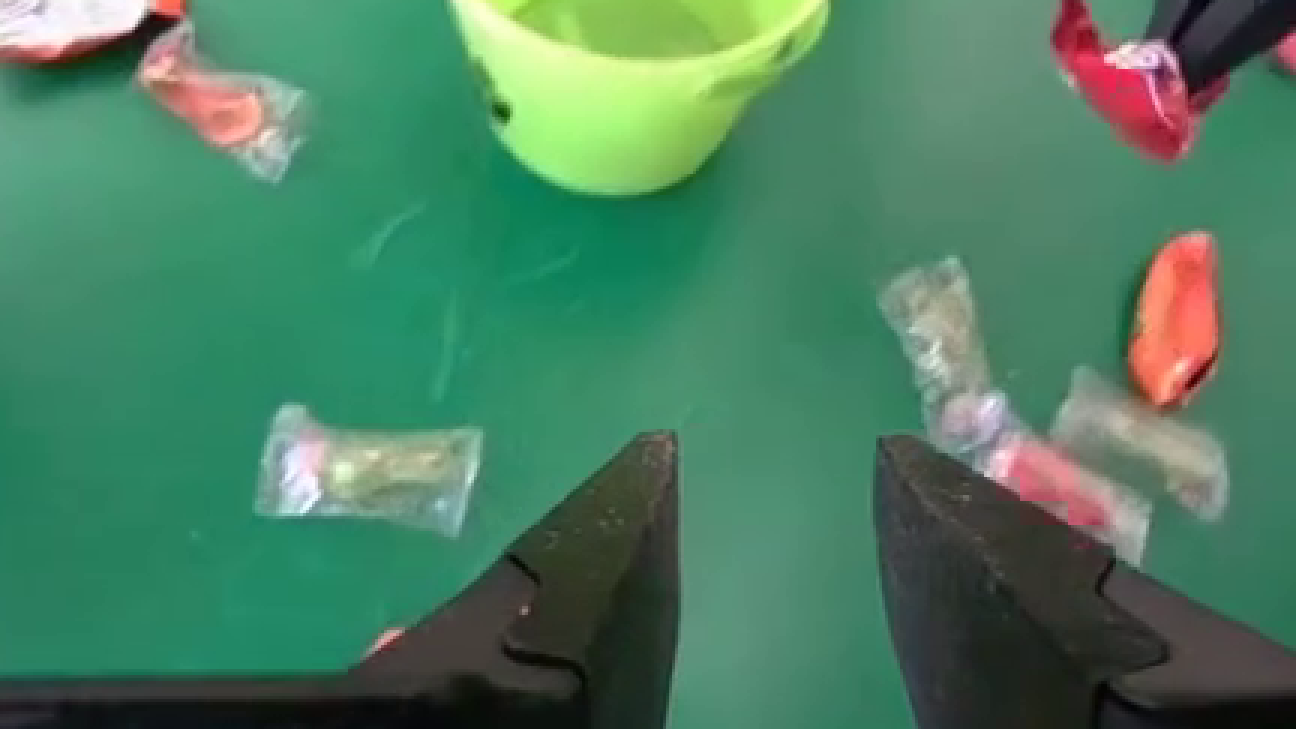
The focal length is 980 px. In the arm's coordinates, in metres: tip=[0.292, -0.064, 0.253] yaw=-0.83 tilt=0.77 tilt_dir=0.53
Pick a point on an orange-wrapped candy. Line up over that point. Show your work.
Orange-wrapped candy: at (1180, 328)
Where the gripper would land: (584, 640)
Error right in the image ≈ 0.241 m
Error up in the image ≈ 0.123 m
Image right, in the arm's axes = (cos(yaw), sin(yaw)) = (cos(-0.83), sin(-0.83)) = (0.675, -0.738)
Image up, in the arm's axes = (-sin(yaw), cos(yaw)) = (0.738, 0.675)
Move = error right * image right + error up * image up = 0.241 * (0.675, -0.738) + 0.123 * (0.738, 0.675) = (0.253, -0.095) m
Goal = tip + move = (0.292, -0.064) + (0.253, -0.095) = (0.545, -0.159) m
Distance to move = sqrt(0.253^2 + (-0.095)^2) = 0.270 m
Lined up before the move (within 0.02 m)? 0.270 >= 0.02, so no
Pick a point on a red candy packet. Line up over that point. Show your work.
Red candy packet: at (1126, 76)
Where the gripper would land: (584, 640)
Error right in the image ≈ 0.124 m
Error up in the image ≈ 0.131 m
Image right, in the arm's axes = (cos(yaw), sin(yaw)) = (cos(-0.83), sin(-0.83)) = (0.675, -0.738)
Image up, in the arm's axes = (-sin(yaw), cos(yaw)) = (0.738, 0.675)
Move = error right * image right + error up * image up = 0.124 * (0.675, -0.738) + 0.131 * (0.738, 0.675) = (0.180, -0.003) m
Goal = tip + move = (0.292, -0.064) + (0.180, -0.003) = (0.472, -0.067) m
Distance to move = sqrt(0.180^2 + (-0.003)^2) = 0.180 m
Lined up before the move (within 0.02 m)? 0.180 >= 0.02, so no
